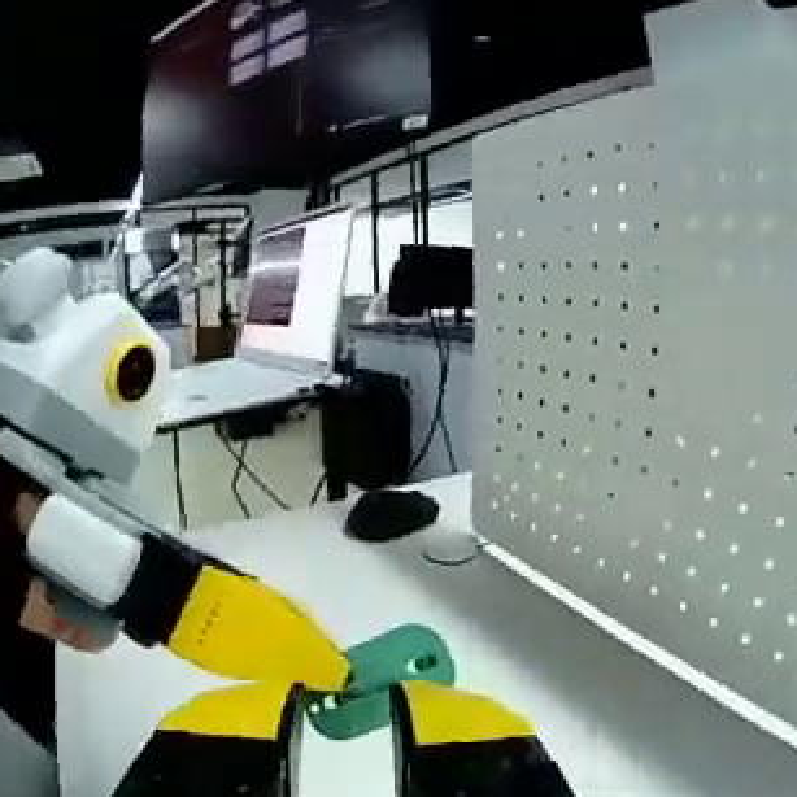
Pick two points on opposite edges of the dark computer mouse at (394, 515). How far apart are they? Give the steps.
Physical size ≈ 9.1 cm
Edges: (349, 515), (437, 515)
Apparent size = 437 − 349 = 88 px
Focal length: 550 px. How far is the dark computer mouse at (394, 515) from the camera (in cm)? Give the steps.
Distance = focal length × physical size ÷ apparent size = 550 × 9.1 ÷ 88 = 56.9 cm
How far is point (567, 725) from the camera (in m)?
0.266
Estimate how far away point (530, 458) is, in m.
0.419
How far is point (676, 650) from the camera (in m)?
0.288
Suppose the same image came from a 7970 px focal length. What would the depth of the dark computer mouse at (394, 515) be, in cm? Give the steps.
Distance = focal length × physical size ÷ apparent size = 7970 × 9.1 ÷ 88 = 824.2 cm
